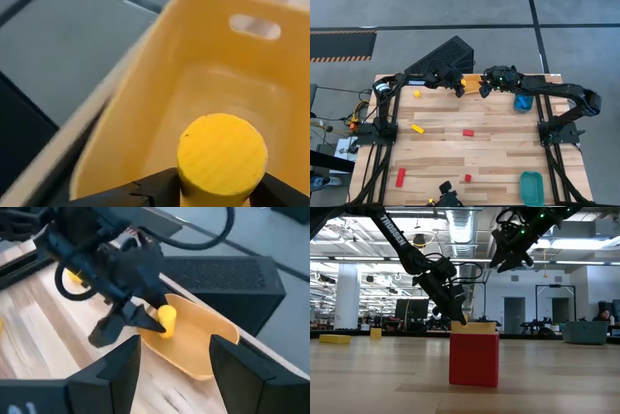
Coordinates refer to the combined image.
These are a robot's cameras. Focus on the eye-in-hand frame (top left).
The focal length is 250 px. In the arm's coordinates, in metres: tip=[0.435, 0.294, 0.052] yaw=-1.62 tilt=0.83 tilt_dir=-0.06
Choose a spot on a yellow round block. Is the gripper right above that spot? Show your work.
Yellow round block: pixel (221, 160)
Where the gripper would land: (214, 180)
Offset right in the picture ≈ -0.002 m
Offset up in the picture ≈ -0.005 m (measured in the arm's xy plane; from this camera angle, the point appears above the landing spot)
Picture right, in the arm's axes = (cos(yaw), sin(yaw)) = (cos(-1.62), sin(-1.62)) = (-0.049, -0.999)
Picture up, in the arm's axes = (-sin(yaw), cos(yaw)) = (0.999, -0.049)
Move = offset right · picture right + offset up · picture up = -0.002 · (-0.049, -0.999) + (-0.005) · (0.999, -0.049) = (-0.005, 0.002) m
Goal = tip + move = (0.435, 0.294) + (-0.005, 0.002) = (0.430, 0.296) m
Length of the move = √((-0.005)² + 0.002²) = 0.005 m
Lined up (within 0.02 m)? 0.005 < 0.02, so yes
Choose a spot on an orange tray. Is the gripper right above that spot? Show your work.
Orange tray: pixel (303, 90)
Where the gripper would land: (214, 180)
Offset right in the picture ≈ 0.061 m
Offset up in the picture ≈ 0.065 m
Picture right, in the arm's axes = (cos(yaw), sin(yaw)) = (cos(-1.62), sin(-1.62)) = (-0.049, -0.999)
Picture up, in the arm's axes = (-sin(yaw), cos(yaw)) = (0.999, -0.049)
Move = offset right · picture right + offset up · picture up = 0.061 · (-0.049, -0.999) + 0.065 · (0.999, -0.049) = (0.062, -0.064) m
Goal = tip + move = (0.435, 0.294) + (0.062, -0.064) = (0.497, 0.230) m
Length of the move = √(0.062² + (-0.064)²) = 0.089 m
Lined up (within 0.02 m)? 0.089 ≥ 0.02, so no
